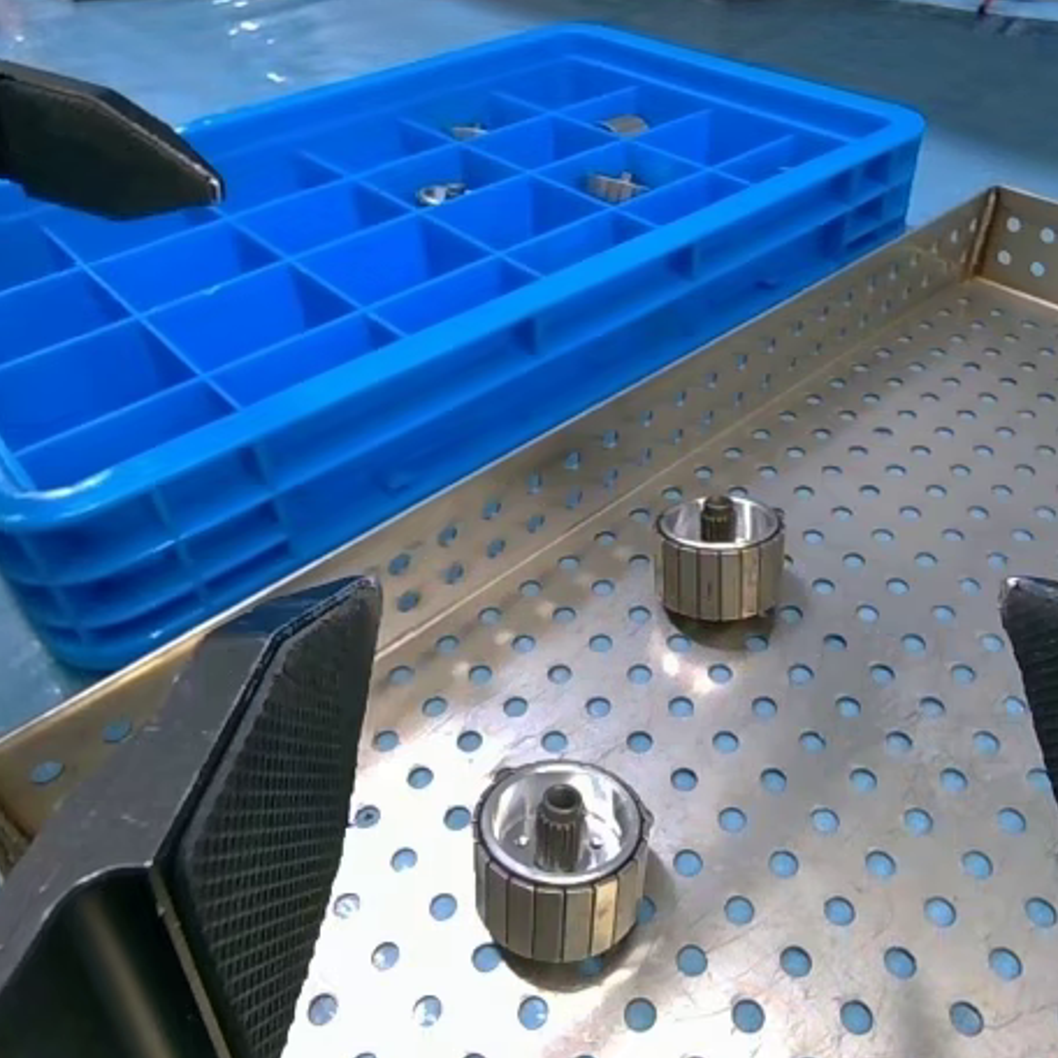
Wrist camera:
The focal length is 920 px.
### Give me the width of the faceted metal roller near [560, 824], please. Report lengths in centimetres. Just the number.
3.2

